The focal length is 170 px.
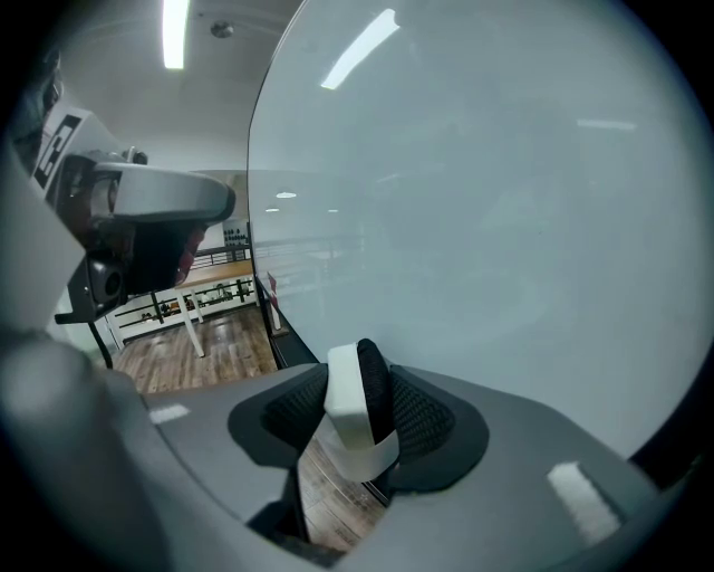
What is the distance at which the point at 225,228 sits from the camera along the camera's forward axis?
15.522 feet

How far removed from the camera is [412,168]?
83mm

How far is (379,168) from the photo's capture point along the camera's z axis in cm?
10.1

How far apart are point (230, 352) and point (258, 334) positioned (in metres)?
0.36

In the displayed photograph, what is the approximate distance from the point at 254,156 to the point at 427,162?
739mm

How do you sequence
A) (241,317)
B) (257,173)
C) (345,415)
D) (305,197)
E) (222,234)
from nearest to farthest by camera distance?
1. (345,415)
2. (305,197)
3. (257,173)
4. (241,317)
5. (222,234)

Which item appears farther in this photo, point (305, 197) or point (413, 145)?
point (305, 197)

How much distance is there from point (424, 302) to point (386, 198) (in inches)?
2.81

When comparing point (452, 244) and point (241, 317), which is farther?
point (241, 317)

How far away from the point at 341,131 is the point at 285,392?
19.7 centimetres

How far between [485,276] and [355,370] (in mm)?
91

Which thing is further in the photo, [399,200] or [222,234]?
[222,234]

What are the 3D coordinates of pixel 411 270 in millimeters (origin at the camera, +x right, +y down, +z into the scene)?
(33, -8, 102)

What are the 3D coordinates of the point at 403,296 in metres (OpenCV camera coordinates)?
(0.030, 0.009, 0.111)

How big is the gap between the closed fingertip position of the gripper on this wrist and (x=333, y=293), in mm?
97

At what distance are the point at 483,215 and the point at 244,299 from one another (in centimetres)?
302.0

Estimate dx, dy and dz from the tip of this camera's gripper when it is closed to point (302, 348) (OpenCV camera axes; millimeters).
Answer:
(-106, 79, 218)

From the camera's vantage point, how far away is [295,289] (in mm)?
305

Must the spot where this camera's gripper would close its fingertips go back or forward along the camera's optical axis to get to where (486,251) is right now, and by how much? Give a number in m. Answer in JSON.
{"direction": "back", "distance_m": 0.042}

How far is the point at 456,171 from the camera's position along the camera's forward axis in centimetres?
6.5

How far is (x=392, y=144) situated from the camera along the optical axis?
8.8 cm

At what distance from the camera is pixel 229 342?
4.902 feet

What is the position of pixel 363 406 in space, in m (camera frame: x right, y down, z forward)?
(0.003, 0.072, 0.087)

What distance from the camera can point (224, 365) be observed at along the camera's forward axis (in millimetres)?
1211

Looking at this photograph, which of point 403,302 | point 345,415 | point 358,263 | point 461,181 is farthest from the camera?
point 358,263

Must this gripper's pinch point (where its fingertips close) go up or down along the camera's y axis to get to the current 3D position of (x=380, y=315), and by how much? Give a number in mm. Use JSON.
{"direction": "up", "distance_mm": 27}

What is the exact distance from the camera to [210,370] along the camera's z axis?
1128 millimetres
